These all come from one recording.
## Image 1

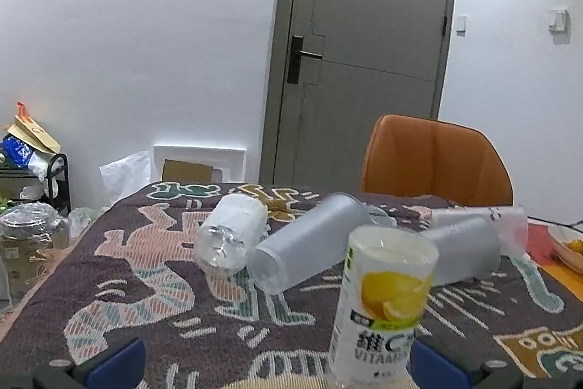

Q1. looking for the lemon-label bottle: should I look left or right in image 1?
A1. Right

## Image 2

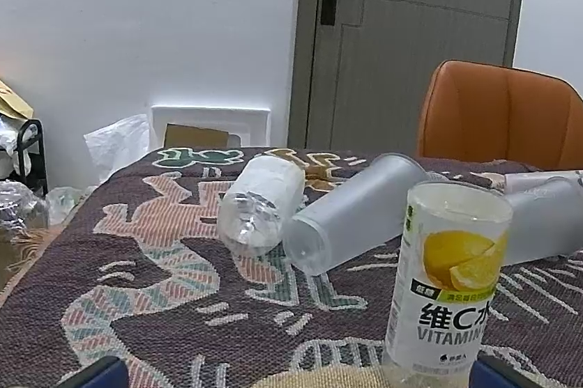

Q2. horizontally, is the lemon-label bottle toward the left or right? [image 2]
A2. Right

